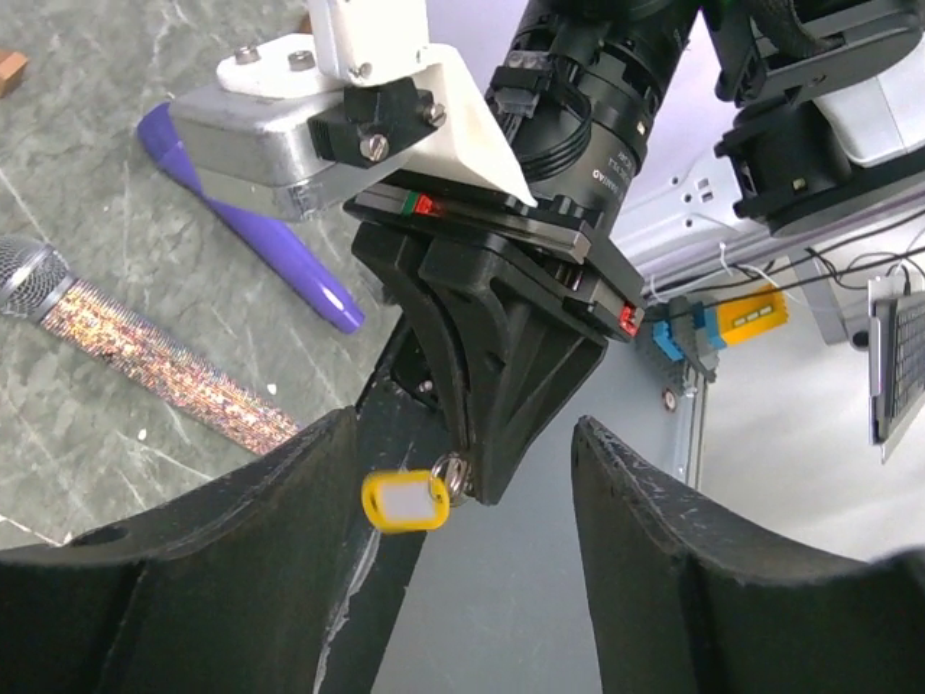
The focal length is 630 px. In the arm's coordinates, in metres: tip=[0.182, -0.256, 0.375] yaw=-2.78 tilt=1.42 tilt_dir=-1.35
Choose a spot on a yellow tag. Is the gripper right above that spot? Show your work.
Yellow tag: at (406, 505)
Spot straight below the gripper: (74, 570)
Error right in the image ≈ 0.046 m
Error up in the image ≈ 0.002 m
Image right, in the arm's axes = (cos(yaw), sin(yaw)) = (cos(-2.78), sin(-2.78)) = (-0.935, -0.354)
Image up, in the arm's axes = (-sin(yaw), cos(yaw)) = (0.354, -0.935)
Move = error right × image right + error up × image up = 0.046 × (-0.935, -0.354) + 0.002 × (0.354, -0.935) = (-0.042, -0.018) m
Goal = tip + move = (0.182, -0.256) + (-0.042, -0.018) = (0.140, -0.274) m
Distance to move = √((-0.042)² + (-0.018)²) = 0.046 m
Lined up (within 0.02 m)? 0.046 ≥ 0.02, so no
